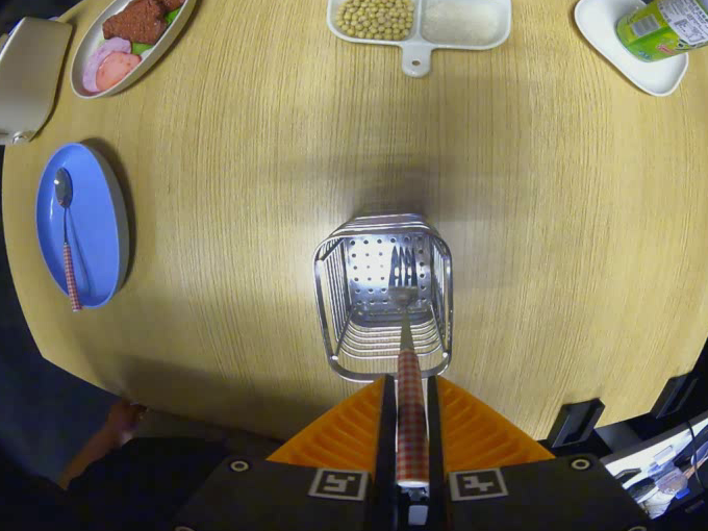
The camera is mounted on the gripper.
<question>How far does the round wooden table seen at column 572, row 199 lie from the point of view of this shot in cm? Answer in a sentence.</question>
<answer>From where the picture was taken, the round wooden table seen at column 572, row 199 is about 23.9 cm away.</answer>
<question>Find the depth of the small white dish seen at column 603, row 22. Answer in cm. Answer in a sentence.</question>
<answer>The camera sees the small white dish seen at column 603, row 22 at a depth of 16.8 cm.</answer>
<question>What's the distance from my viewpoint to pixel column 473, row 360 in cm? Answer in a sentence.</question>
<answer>From the viewpoint of this photo, pixel column 473, row 360 is 31.2 cm away.</answer>
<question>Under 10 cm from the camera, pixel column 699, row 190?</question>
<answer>no</answer>
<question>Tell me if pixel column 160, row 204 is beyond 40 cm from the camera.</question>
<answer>no</answer>
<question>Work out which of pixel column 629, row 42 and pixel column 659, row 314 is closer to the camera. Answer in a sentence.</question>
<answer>Of the two, pixel column 629, row 42 and pixel column 659, row 314, the one nearest the camera is pixel column 629, row 42.</answer>
